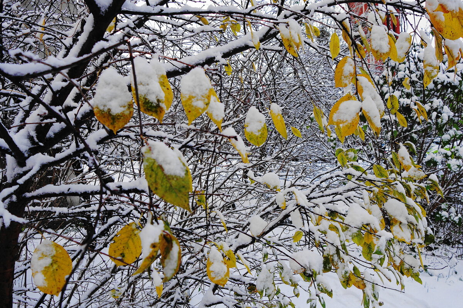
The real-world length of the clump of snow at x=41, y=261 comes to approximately 2 inches.
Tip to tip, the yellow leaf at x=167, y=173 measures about 3 inches.
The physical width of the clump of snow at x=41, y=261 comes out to 1 inch.
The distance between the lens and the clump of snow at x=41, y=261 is 14 inches.
